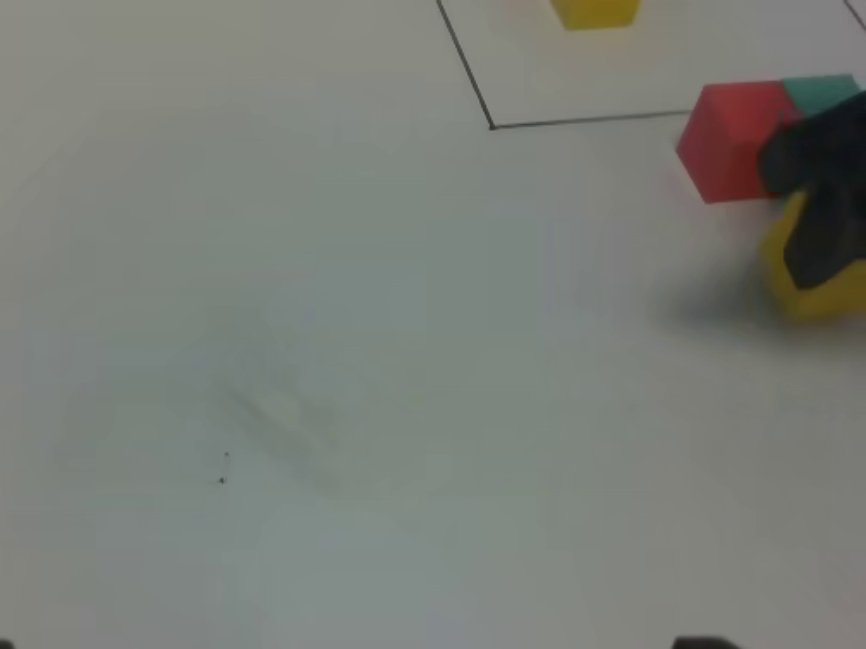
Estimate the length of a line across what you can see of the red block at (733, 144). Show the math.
Actual span ≈ 5.8 cm
Endpoints: (712, 202), (756, 83)
Apparent span = √((756 - 712)² + (202 - 83)²) = 127 px
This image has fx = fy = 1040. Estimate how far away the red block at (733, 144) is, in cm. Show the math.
Distance = focal length · actual span / apparent span = 1040 · 5.8 / 127 = 47.5 cm
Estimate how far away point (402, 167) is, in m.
0.502
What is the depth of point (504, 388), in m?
0.431
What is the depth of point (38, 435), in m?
0.400
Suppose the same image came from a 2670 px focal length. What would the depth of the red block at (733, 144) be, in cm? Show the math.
Distance = focal length · actual span / apparent span = 2670 · 5.8 / 127 = 121.9 cm
